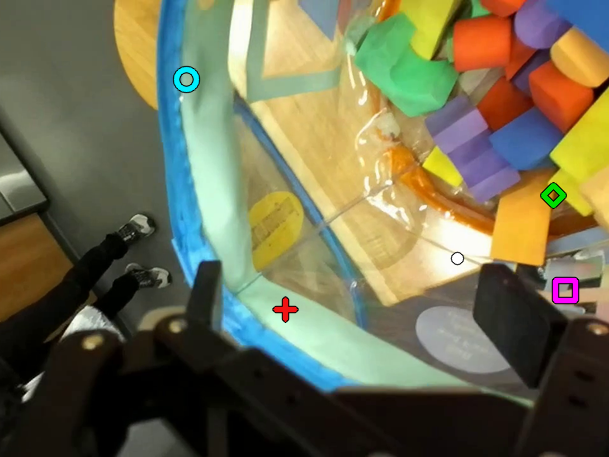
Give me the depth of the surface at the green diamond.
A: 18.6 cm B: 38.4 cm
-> B
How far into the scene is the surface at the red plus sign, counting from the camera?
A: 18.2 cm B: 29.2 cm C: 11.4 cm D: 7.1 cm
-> B
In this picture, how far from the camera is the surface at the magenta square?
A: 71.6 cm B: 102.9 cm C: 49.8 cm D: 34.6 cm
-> D
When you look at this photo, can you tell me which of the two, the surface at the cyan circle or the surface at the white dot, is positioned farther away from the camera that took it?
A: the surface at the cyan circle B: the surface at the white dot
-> B
